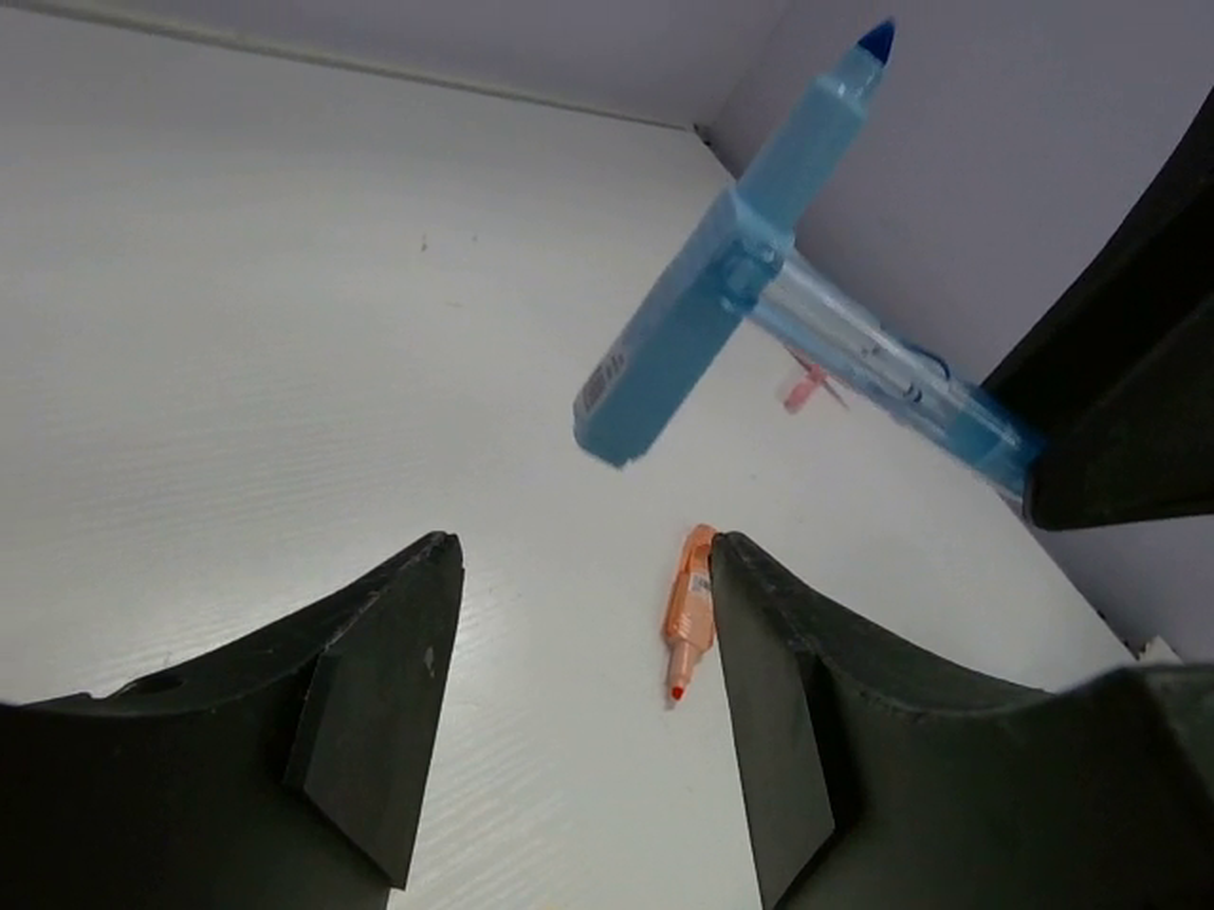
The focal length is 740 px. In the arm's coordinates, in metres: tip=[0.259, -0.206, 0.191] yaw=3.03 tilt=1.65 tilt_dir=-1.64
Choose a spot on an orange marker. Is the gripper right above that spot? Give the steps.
Orange marker: pixel (689, 630)
Going straight down, the gripper lands at: (583, 546)
Gap right in the picture ≈ 0.143 m
Gap up in the picture ≈ 0.113 m, ignoring height (the point only appears below the landing spot because of the viewpoint)
Picture right, in the arm's axes = (cos(yaw), sin(yaw)) = (cos(3.03), sin(3.03)) = (-0.994, 0.111)
Picture up, in the arm's axes = (-sin(yaw), cos(yaw)) = (-0.111, -0.994)
Move = gap right × picture right + gap up × picture up = 0.143 × (-0.994, 0.111) + 0.113 × (-0.111, -0.994) = (-0.155, -0.096) m
Target = tip + move = (0.259, -0.206) + (-0.155, -0.096) = (0.104, -0.302) m
Length of the move = √((-0.155)² + (-0.096)²) = 0.182 m
Lined up (within 0.02 m)? 0.182 ≥ 0.02, so no
